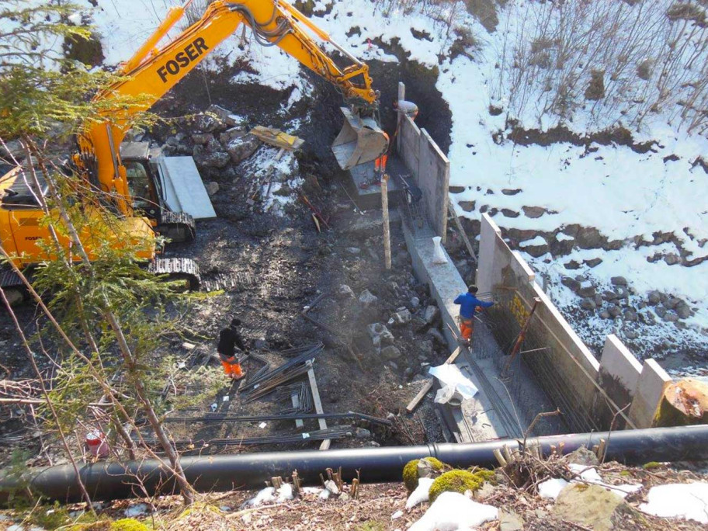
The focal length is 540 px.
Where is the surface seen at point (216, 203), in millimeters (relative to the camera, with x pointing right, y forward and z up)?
(-2922, 11560, 1310)

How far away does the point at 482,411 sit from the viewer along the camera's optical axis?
291 inches

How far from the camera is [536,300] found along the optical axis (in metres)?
7.26

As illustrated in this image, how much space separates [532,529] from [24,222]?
739 cm

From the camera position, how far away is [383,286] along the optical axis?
963 centimetres

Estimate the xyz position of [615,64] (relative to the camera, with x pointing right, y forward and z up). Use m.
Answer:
(7.00, 14.40, 5.40)

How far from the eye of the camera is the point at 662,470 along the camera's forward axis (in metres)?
4.69

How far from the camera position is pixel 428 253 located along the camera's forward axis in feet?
34.0

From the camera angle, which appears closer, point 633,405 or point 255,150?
point 633,405

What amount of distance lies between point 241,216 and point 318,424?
5487 millimetres

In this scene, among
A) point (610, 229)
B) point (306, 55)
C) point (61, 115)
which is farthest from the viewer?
point (610, 229)

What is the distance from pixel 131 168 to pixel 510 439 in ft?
23.6

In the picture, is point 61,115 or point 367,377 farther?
point 367,377

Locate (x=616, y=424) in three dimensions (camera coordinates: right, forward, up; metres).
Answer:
(3.08, 6.32, -1.87)

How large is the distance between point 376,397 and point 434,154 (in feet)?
17.4

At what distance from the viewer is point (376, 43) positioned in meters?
14.0

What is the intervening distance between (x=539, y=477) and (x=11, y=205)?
739cm

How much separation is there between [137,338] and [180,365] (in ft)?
12.2

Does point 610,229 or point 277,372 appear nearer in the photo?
point 277,372

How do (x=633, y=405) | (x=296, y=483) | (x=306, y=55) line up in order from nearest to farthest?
(x=296, y=483)
(x=633, y=405)
(x=306, y=55)

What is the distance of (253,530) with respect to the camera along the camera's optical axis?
421cm

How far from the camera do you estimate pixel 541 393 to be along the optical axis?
7.62m

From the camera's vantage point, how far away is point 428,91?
45.1 feet
